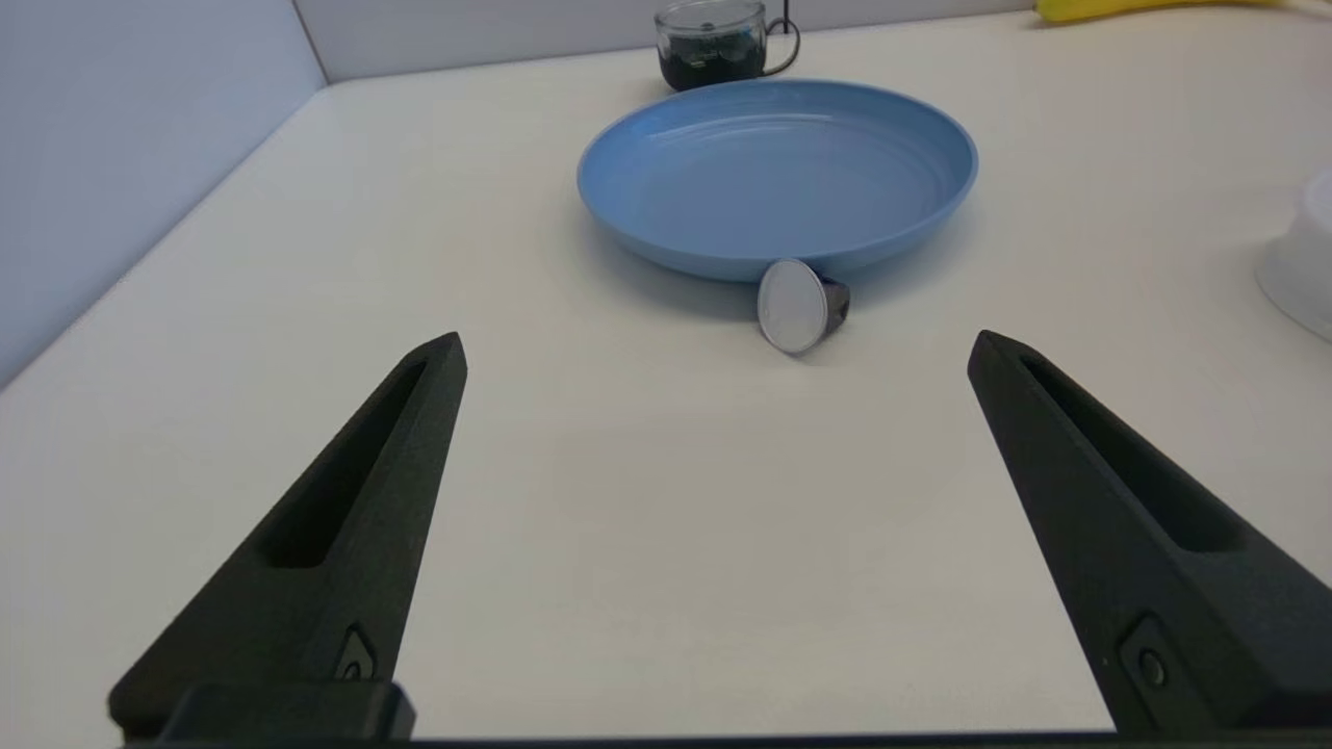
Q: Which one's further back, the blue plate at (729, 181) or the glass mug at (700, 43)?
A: the glass mug
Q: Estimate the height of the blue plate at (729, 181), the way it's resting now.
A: 29 millimeters
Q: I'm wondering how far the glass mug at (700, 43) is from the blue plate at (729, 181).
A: 131 millimeters
